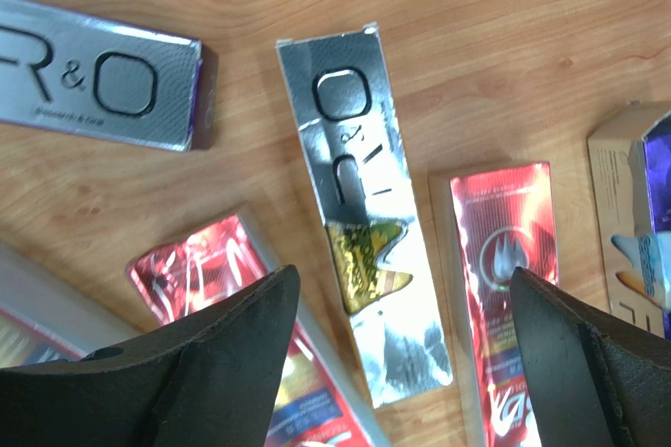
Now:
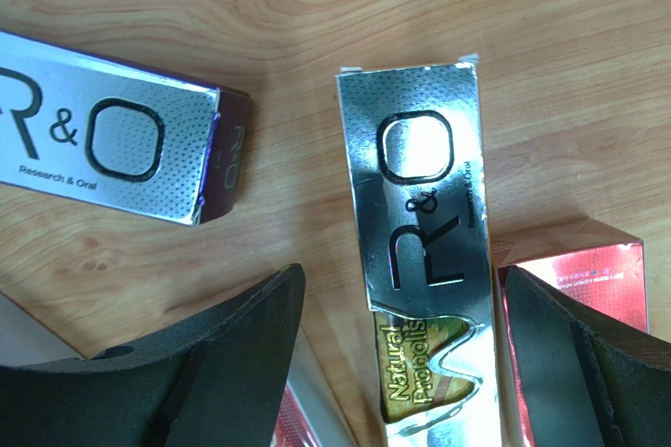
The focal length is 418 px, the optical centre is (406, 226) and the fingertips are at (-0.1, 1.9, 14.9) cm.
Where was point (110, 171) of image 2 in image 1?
[114, 110]
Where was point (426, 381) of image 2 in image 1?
[375, 278]
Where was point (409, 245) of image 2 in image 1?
[347, 169]
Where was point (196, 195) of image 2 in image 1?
[187, 126]
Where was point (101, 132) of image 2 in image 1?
[105, 79]
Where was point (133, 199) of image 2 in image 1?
[134, 132]
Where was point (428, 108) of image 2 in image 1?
[347, 65]
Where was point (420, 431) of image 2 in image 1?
[377, 320]
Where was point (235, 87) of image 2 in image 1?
[209, 45]
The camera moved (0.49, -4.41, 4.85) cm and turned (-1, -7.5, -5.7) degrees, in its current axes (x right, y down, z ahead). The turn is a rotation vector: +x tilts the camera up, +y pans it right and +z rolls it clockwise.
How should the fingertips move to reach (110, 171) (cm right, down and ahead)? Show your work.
In image 1: (114, 110)
Lens distortion: small
Without the rotation = (114, 110) rotated by (1, 7.5, 5.7) degrees = (200, 87)
Shift in x = 200 − 110 = 90 px
Pixels from centre = 200 − 406 = -206 px
Depth = (focal length × move right − pixels from centre × move ahead) / shift = (418 × 0.49 − (-206) × 4.85) / 90 = (204.82 − (-999.1)) / 90 = 1203.92 / 90 = 13.4 cm
Right of the camera = (x − centre x) × depth / focal length = (110 − 406) × 13.4 / 418 = -9.5 cm
Down from the camera = (y − centre y) × depth / focal length = (171 − 226) × 13.4 / 418 = -1.8 cm
From the fingertips = (right, down, depth) − fingertips = (-9.5, -1.8, 13.4) − (-0.1, 1.9, 14.9) = (-9.4, -3.7, -1.5) cm
Between the fingers? no
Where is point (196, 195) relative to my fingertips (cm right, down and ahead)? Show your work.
In image 1: (187, 126)
Lens distortion: small
Without the rotation = (187, 126) rotated by (1, 7.5, 5.7) degrees = (262, 106)
Shift in y = 106 − 195 = -89 px
Pixels from centre = 106 − 226 = -120 px
Depth = (focal length × move down − pixels from centre × move ahead) / shift = (418 × (-4.41) − (-120) × 4.85) / (-89) = (-1843.38 − (-582)) / (-89) = -1261.38 / (-89) = 14.2 cm
Right of the camera = (x − centre x) × depth / focal length = (196 − 406) × 14.2 / 418 = -7.1 cm
Down from the camera = (y − centre y) × depth / focal length = (195 − 226) × 14.2 / 418 = -1.1 cm
From the fingertips = (right, down, depth) − fingertips = (-7.1, -1.1, 14.2) − (-0.1, 1.9, 14.9) = (-7.0, -3.0, -0.7) cm
Between the fingers? no
